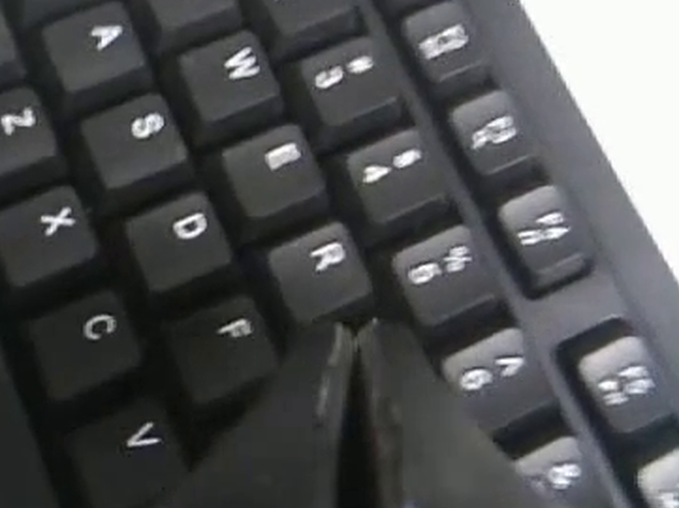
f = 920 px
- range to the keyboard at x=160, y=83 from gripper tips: 7.3 centimetres
